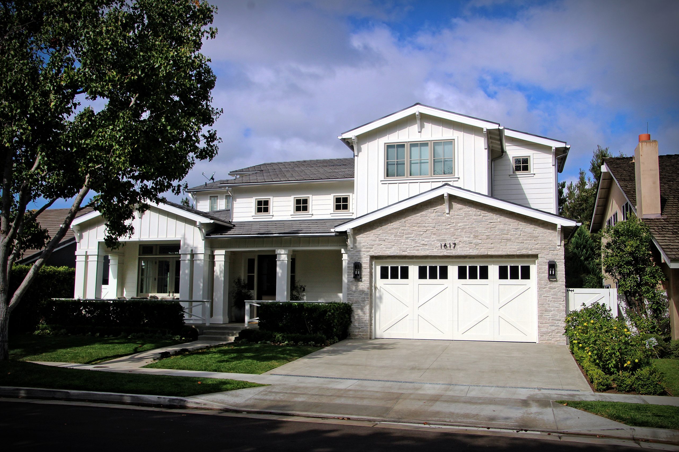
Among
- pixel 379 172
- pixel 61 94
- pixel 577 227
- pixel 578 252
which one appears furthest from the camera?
pixel 578 252

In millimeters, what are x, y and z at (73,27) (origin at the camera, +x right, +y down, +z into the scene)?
(-6055, -4528, 11985)

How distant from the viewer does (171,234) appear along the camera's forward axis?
19.5m

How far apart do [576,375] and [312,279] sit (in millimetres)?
11314

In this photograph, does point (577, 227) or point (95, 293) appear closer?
point (577, 227)

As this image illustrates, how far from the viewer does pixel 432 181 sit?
18.1 meters

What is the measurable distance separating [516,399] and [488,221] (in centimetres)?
752

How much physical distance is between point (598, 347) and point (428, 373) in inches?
136

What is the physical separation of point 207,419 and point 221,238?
1153cm

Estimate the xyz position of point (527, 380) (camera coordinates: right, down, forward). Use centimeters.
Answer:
(379, 312, 1061)

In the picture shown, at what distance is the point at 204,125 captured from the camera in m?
13.5

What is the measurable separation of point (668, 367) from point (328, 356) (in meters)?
7.86

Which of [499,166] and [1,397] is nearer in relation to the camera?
[1,397]

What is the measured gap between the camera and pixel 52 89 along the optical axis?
11.5 meters

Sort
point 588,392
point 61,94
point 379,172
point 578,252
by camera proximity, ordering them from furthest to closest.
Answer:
point 578,252 → point 379,172 → point 61,94 → point 588,392

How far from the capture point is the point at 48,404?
361 inches

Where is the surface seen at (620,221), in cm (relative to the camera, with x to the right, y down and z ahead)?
(899, -14, 1689)

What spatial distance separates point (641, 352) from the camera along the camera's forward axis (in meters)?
10.1

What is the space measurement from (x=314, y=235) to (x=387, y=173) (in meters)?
3.41

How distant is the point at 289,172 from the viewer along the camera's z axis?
22.3 meters

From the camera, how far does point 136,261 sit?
862 inches

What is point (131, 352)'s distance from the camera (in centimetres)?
1459

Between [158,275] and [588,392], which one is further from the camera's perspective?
[158,275]
